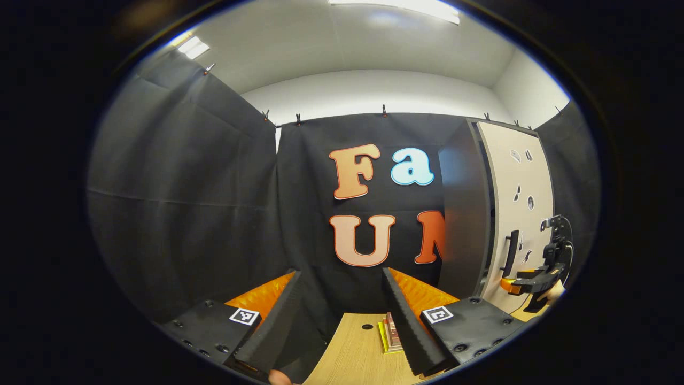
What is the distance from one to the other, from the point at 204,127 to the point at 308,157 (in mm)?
641

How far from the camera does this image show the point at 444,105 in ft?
4.32

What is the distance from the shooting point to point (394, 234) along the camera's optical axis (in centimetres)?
81.7

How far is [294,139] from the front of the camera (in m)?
1.01

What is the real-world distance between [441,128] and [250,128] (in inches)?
43.48

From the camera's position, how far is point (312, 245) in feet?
3.07

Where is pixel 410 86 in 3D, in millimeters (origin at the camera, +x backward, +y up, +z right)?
(-1417, 1355, 766)

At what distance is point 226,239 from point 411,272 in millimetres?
884

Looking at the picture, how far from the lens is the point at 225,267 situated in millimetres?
464

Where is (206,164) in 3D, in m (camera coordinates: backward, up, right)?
(-0.452, 0.119, -0.471)

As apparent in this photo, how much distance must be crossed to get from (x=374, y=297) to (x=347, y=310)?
0.22 m

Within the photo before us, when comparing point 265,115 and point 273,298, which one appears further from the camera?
point 265,115

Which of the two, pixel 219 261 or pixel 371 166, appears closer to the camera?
pixel 219 261

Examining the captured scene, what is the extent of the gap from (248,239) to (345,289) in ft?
2.01

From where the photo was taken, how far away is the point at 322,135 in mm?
998

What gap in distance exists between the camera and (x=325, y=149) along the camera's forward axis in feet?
3.18

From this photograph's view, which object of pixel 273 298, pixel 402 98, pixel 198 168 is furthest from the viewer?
pixel 402 98

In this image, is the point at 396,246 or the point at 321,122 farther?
the point at 321,122

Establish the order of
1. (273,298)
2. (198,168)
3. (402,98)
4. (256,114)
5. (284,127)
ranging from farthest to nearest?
(402,98) → (284,127) → (256,114) → (198,168) → (273,298)

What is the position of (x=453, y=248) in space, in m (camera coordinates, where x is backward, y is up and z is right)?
(-0.522, -0.235, 0.432)

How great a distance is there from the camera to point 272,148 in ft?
3.16

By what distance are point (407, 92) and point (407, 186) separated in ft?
4.50

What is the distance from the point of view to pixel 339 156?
3.139 ft
